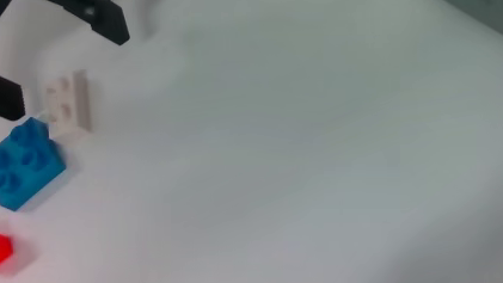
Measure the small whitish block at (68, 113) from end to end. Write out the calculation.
Real size ~ 3.3 cm
Edge pixels: (64, 75), (72, 140)
Apparent size = sqrt((72 - 64)**2 + (140 - 75)**2) = 65 px
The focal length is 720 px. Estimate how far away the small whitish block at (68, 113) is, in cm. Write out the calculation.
Depth = focal length * real size / apparent size = 720 * 3.3 / 65 = 36.6 cm
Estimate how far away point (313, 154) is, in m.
0.289
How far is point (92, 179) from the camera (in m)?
0.325
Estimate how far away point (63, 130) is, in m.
0.332
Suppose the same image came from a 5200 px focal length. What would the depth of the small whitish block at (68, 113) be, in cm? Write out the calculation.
Depth = focal length * real size / apparent size = 5200 * 3.3 / 65 = 264.0 cm
